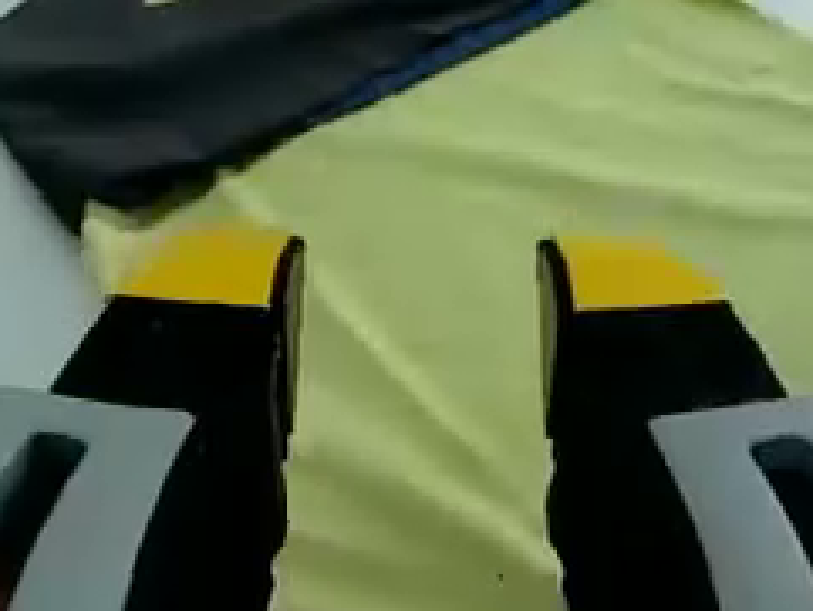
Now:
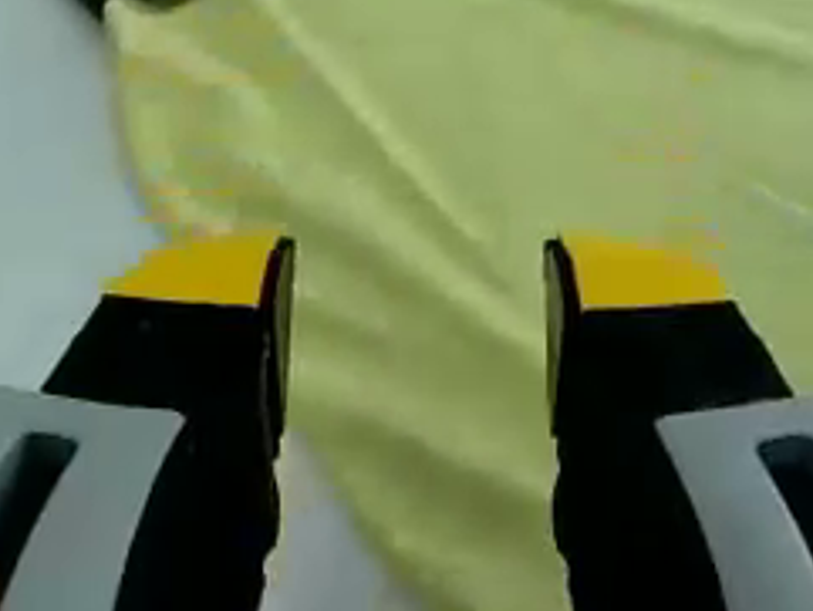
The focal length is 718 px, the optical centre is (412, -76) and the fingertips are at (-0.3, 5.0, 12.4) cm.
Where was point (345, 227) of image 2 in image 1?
[347, 457]
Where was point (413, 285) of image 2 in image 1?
[420, 514]
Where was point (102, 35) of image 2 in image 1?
[81, 257]
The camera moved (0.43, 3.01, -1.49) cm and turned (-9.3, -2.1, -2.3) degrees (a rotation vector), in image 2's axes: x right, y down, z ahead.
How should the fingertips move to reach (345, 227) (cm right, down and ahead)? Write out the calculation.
Same point in image 1: (347, 457)
Lens distortion: too large to triangulate
Depth by eye ≈ 19.0 cm
Right of the camera ≈ -1.9 cm
Down from the camera ≈ 8.6 cm
Offset = (right, down, depth) − fingertips = (-1.9, 8.6, 19.0) − (-0.3, 5.0, 12.4) = (-1.6, 3.6, 6.6) cm
Would closing now pinch that exact spot? no
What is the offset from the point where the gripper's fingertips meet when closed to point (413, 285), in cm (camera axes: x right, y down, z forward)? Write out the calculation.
Same point in image 1: (420, 514)
Lens distortion: too large to triangulate
Depth by eye ≈ 17.8 cm
Right of the camera ≈ 0.0 cm
Down from the camera ≈ 9.8 cm
Offset = (right, down, depth) − fingertips = (0.0, 9.8, 17.8) − (-0.3, 5.0, 12.4) = (0.3, 4.8, 5.4) cm
Would closing now pinch that exact spot? no
